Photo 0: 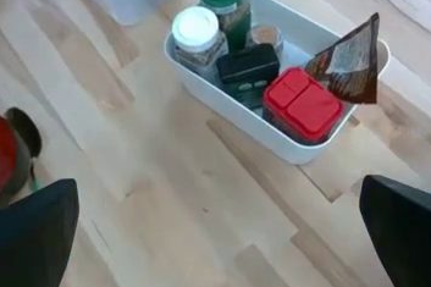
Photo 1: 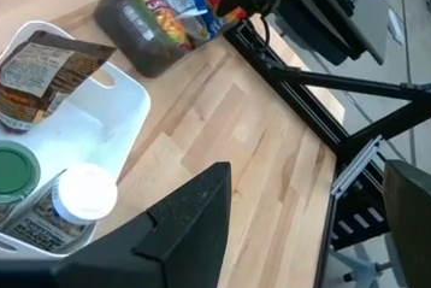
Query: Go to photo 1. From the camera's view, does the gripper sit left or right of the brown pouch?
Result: right
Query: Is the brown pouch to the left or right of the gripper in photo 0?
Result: right
